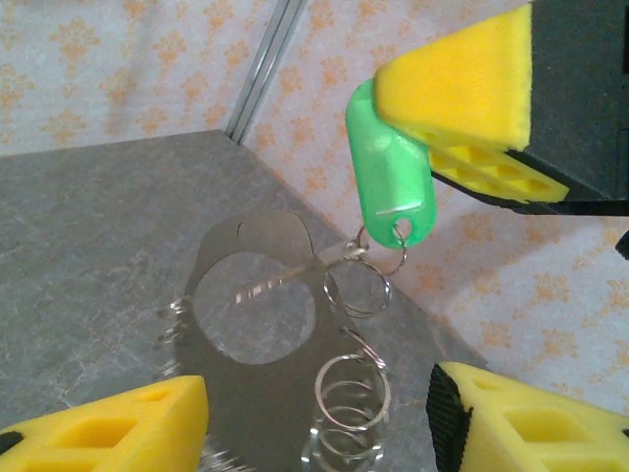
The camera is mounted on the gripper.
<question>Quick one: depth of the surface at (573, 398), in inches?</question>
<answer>25.9 inches</answer>
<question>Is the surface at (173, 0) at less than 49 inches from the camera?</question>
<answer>yes</answer>
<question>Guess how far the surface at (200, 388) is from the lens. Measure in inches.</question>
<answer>3.6 inches</answer>
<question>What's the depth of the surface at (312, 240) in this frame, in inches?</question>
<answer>27.8 inches</answer>
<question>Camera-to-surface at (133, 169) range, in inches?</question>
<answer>24.4 inches</answer>
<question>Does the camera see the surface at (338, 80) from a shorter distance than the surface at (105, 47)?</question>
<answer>no</answer>
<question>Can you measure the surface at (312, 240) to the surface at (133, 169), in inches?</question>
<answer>12.0 inches</answer>
